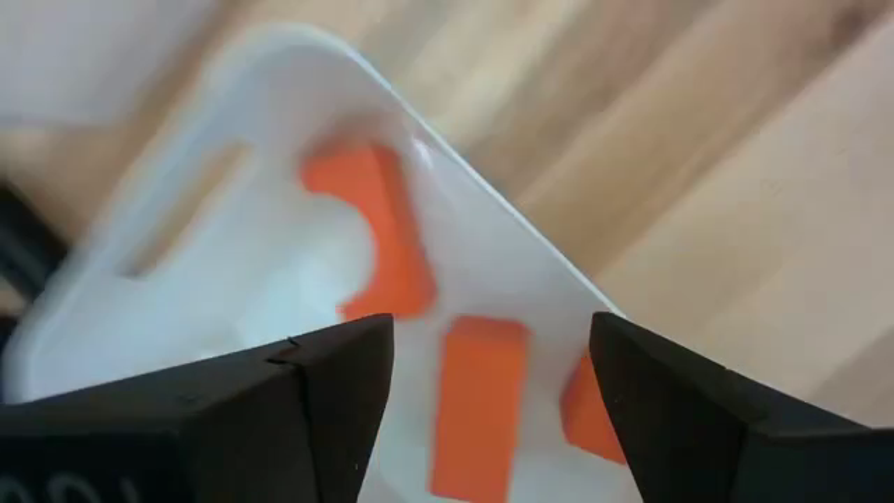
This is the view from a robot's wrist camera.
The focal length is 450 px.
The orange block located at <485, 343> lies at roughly sixteen centimetres from the camera.
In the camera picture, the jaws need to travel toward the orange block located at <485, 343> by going down.
